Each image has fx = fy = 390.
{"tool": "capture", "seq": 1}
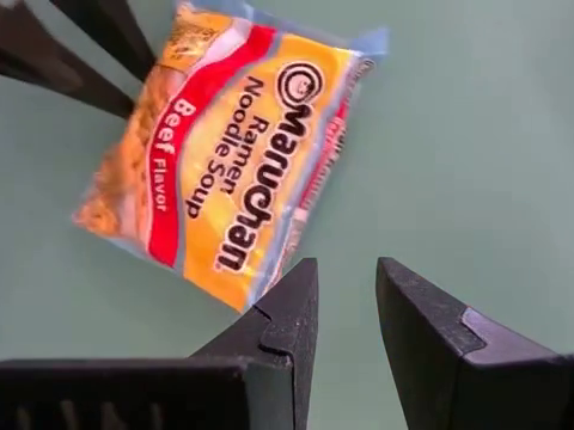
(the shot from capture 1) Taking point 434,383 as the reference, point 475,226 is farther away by 101 mm.
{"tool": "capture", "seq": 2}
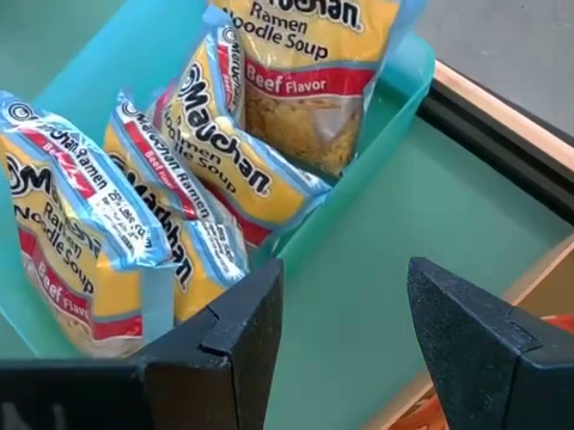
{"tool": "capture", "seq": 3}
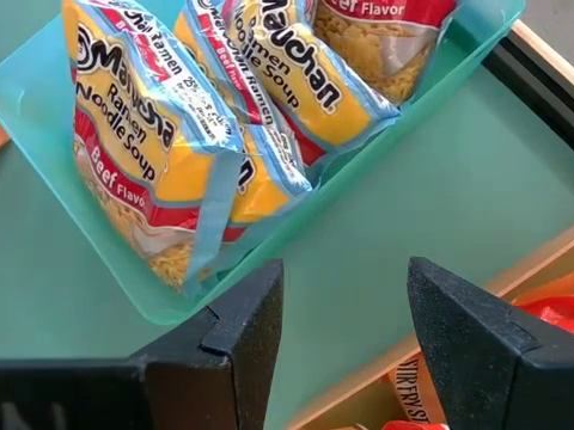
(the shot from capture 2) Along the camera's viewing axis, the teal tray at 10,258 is 249 mm out.
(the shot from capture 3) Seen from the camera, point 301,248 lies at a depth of 252 mm.
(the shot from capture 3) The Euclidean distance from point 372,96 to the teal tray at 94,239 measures 157 mm.
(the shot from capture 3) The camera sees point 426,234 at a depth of 238 mm.
